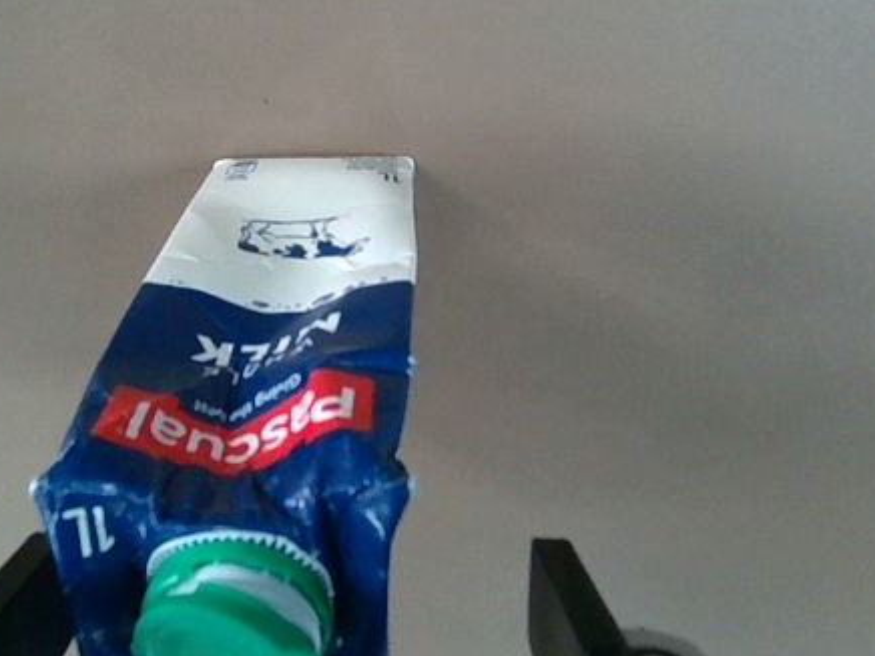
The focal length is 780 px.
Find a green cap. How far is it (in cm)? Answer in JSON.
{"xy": [237, 610], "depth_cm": 11.1}
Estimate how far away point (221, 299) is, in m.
0.191
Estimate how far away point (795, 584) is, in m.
0.366
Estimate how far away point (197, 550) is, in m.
0.118
